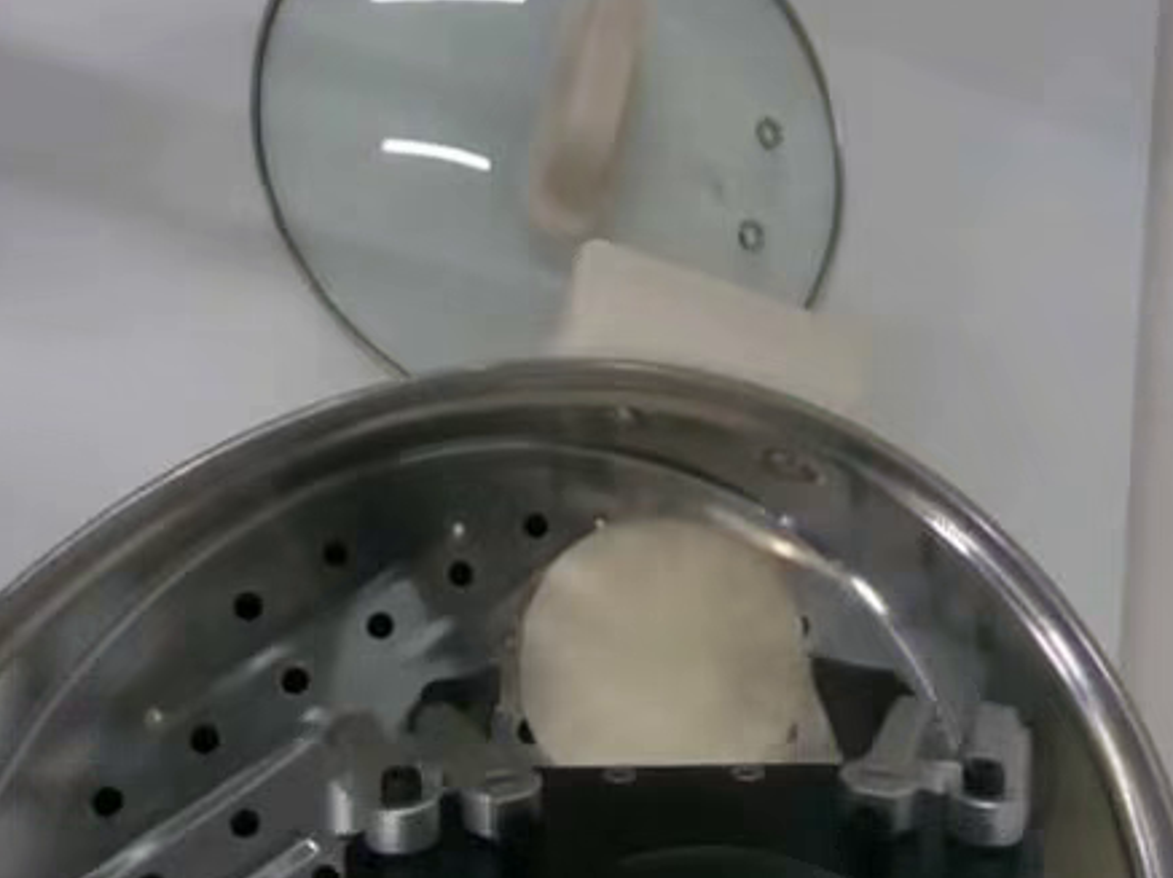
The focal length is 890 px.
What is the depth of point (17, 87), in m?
0.369
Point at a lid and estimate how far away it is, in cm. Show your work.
Pixel: (409, 68)
Endpoints: (261, 170), (838, 170)
Span in the image = 838 - 261 = 577 px
Physical span ≈ 28.2 cm
Distance = focal length × physical span / span in the image = 890 × 28.2 / 577 = 43.5 cm
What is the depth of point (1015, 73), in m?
0.507
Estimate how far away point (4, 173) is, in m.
0.362
